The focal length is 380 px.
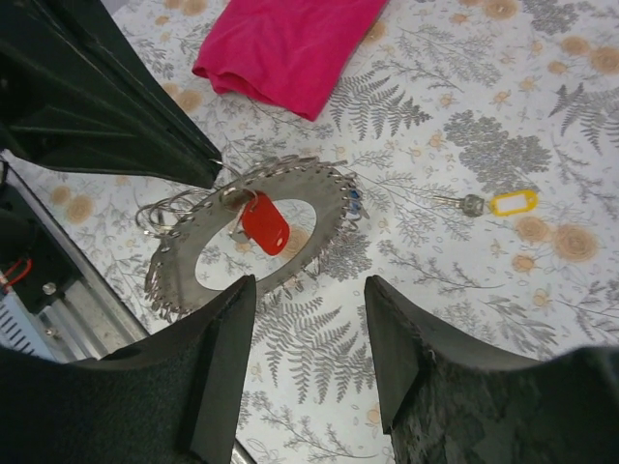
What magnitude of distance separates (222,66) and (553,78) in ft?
1.33

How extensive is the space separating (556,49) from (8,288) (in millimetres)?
730

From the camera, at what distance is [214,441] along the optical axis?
0.289 ft

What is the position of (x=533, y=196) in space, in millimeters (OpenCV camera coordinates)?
(231, -42, 393)

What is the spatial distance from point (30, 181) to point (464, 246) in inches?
22.27

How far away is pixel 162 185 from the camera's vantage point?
0.48 metres

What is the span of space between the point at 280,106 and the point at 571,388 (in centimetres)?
49.2

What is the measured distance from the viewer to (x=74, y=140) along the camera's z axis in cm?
16.5

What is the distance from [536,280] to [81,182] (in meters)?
0.56

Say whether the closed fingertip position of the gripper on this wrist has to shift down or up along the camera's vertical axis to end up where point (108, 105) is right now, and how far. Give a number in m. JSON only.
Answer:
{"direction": "up", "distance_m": 0.067}

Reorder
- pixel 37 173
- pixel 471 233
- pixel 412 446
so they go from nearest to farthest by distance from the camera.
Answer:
pixel 412 446, pixel 471 233, pixel 37 173

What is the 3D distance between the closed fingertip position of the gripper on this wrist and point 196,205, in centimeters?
7.2

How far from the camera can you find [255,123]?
1.595ft

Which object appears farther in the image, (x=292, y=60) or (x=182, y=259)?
(x=292, y=60)

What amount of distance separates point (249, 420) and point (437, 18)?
1.765 ft

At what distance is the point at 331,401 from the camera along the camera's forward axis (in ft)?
1.19

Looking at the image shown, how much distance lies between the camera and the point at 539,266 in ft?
1.23

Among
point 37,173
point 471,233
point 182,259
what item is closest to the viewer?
point 182,259

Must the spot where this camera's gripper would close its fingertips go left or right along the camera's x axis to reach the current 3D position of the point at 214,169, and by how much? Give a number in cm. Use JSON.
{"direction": "left", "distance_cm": 4.3}

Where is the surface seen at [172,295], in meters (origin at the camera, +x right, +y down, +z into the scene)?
(-0.076, 0.032, 0.206)

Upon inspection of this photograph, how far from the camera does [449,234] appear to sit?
399 millimetres

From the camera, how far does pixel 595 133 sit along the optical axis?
411 mm

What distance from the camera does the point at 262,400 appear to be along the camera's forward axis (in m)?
0.37

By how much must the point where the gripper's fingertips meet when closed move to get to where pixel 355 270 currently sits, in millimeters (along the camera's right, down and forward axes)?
(46, 17, 253)

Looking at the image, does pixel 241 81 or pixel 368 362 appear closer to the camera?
pixel 368 362

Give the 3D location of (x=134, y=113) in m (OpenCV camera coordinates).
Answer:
(-0.068, -0.047, 0.143)

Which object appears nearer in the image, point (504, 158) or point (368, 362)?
point (368, 362)
